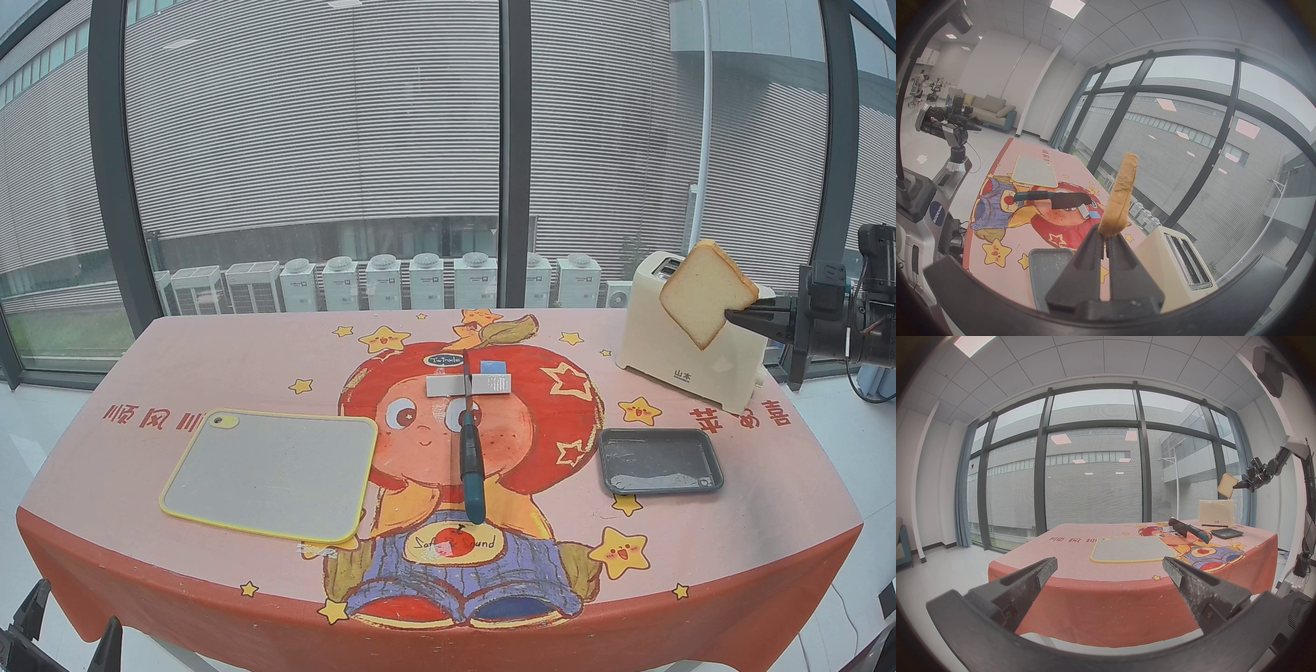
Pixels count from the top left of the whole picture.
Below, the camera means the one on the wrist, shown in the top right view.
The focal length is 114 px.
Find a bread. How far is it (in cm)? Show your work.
Location: (1120, 197)
Edge pixels: (1110, 193), (1131, 199)
Apparent size = √((1131 - 1110)² + (199 - 193)²) = 22 px
Physical size ≈ 1.5 cm
Depth = focal length · physical size / apparent size = 114 · 1.5 / 22 = 7.8 cm
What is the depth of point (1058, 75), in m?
2.744
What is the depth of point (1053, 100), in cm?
305.6
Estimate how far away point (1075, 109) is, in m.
3.217
